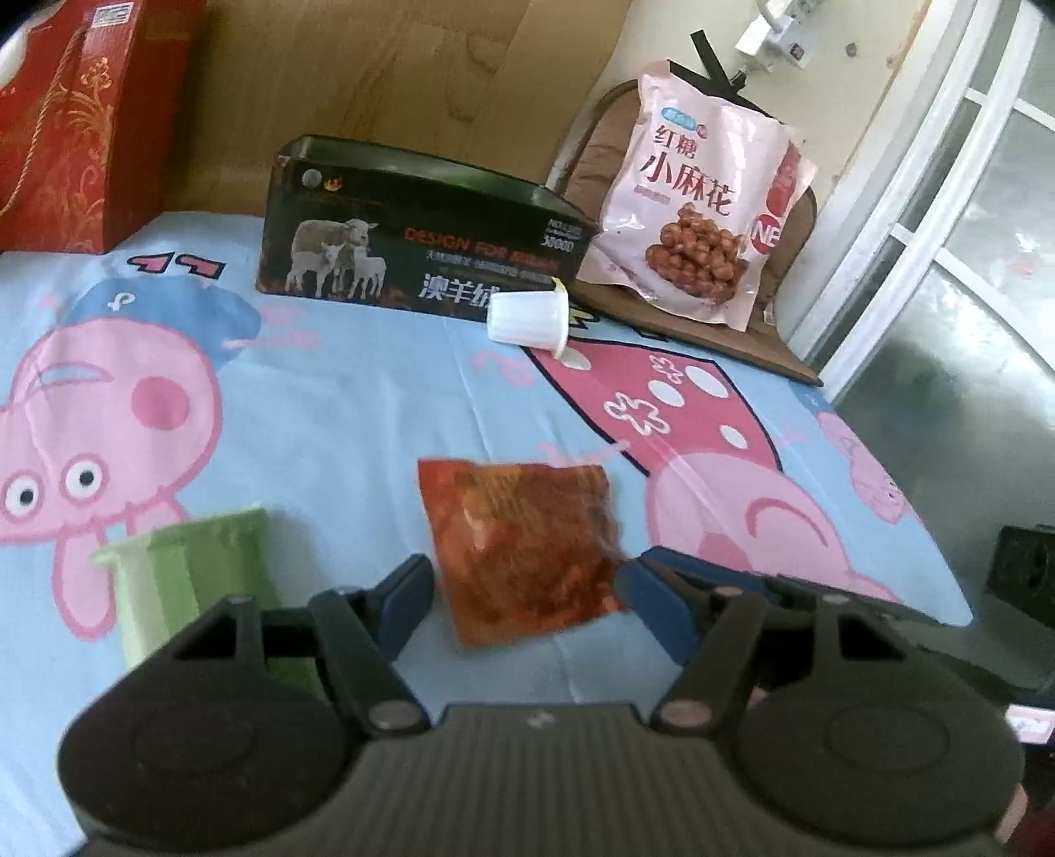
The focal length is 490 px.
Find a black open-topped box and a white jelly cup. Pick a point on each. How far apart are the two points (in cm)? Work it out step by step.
Black open-topped box: at (422, 258), depth ≈ 26.7 cm
White jelly cup: at (528, 317), depth ≈ 28.3 cm
Gap in the image plane ≈ 7.1 cm
Depth gap = 28.3 - 26.7 = 1.6 cm
Total distance = √(gap in the image plane² + depth gap²) = √(7.1² + 1.6²) = 7.3 cm
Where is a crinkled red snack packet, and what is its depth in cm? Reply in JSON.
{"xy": [521, 548], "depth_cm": 16.9}
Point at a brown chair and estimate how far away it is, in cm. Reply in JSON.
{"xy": [693, 330], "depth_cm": 44.0}
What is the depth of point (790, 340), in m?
0.664
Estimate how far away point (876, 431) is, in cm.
53.4
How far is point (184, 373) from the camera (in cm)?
17.9
